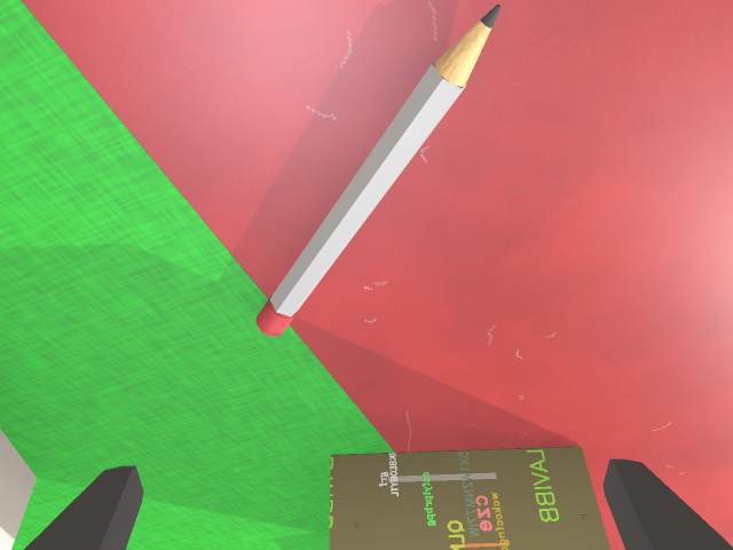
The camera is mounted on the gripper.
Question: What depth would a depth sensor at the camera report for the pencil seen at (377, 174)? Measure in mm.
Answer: 149 millimeters

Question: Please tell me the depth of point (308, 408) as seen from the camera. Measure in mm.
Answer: 237 millimeters

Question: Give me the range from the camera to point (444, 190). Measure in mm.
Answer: 164 millimeters

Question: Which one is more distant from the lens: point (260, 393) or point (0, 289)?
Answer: Point (260, 393)

